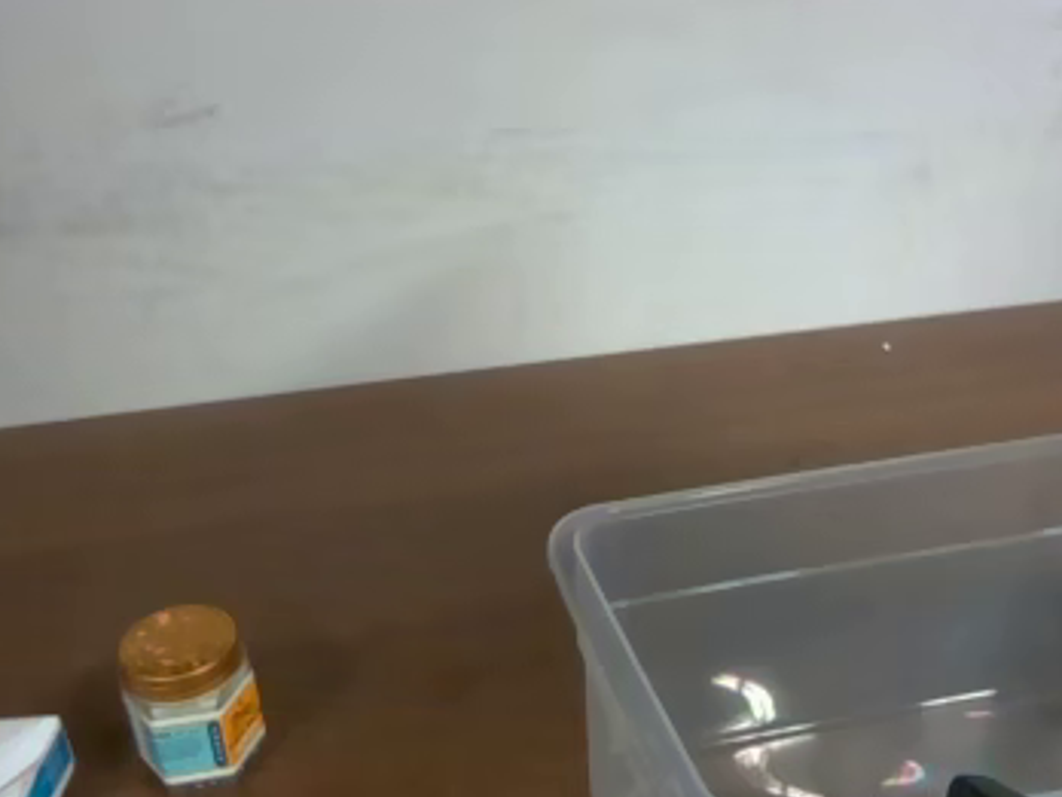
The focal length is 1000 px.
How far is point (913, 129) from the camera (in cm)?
61.6
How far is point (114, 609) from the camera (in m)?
0.430
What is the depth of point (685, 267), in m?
0.632
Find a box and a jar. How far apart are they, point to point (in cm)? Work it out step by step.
Box: at (874, 630), depth ≈ 32.2 cm
Jar: at (190, 694), depth ≈ 31.8 cm
Offset across the image ≈ 22.2 cm
Depth offset = 32.2 - 31.8 = 0.4 cm
Total distance = √(offset across the image² + depth offset²) = √(22.2² + 0.4²) = 22.2 cm
